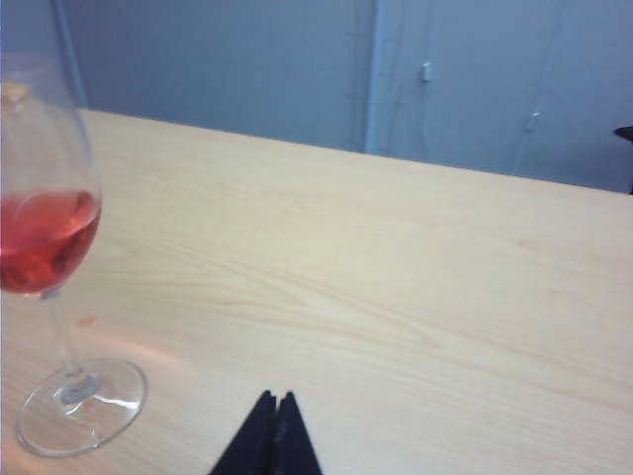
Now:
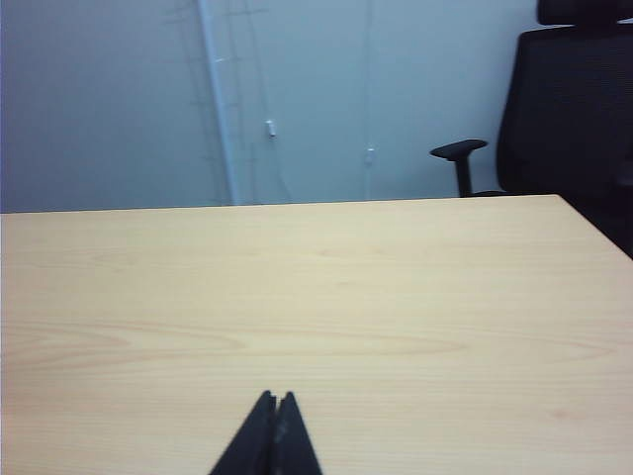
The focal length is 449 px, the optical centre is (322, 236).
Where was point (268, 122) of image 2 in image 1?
[425, 65]
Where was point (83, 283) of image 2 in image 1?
[252, 219]
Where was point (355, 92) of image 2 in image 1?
[535, 45]
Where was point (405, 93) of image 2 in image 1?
[596, 55]
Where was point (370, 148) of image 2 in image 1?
[535, 114]
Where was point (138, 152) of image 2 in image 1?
[285, 78]
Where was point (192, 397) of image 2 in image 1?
[383, 399]
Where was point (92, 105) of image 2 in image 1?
[250, 22]
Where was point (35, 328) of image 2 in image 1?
[207, 259]
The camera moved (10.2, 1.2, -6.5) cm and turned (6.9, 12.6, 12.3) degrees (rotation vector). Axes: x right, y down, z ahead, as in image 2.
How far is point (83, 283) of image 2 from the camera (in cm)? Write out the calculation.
Match in image 1: (252, 219)
Lens distortion: small
With the camera's turn undone = (252, 219) rotated by (-6.9, -12.6, -12.3) degrees = (149, 301)
Shift in x = 149 - 83 = 66 px
Pixels from centre = 149 - 322 = -173 px
Depth = (focal length · move right - pixels from centre · move ahead) / shift = (449 · 10.2 - (-173) · (-6.5)) / 66 = (4579.8 - 1124.5) / 66 = 3455.3 / 66 = 52.4 cm
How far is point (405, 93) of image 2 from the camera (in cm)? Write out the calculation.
Match in image 1: (596, 55)
Lens distortion: small
With the camera's turn undone = (596, 55) rotated by (-6.9, -12.6, -12.3) degrees = (435, 91)
Shift in x = 435 - 405 = 30 px
Pixels from centre = 435 - 322 = 113 px
Depth = (focal length · move right - pixels from centre · move ahead) / shift = (449 · 10.2 - 113 · (-6.5)) / 30 = (4579.8 - (-734.5)) / 30 = 5314.3 / 30 = 177.1 cm
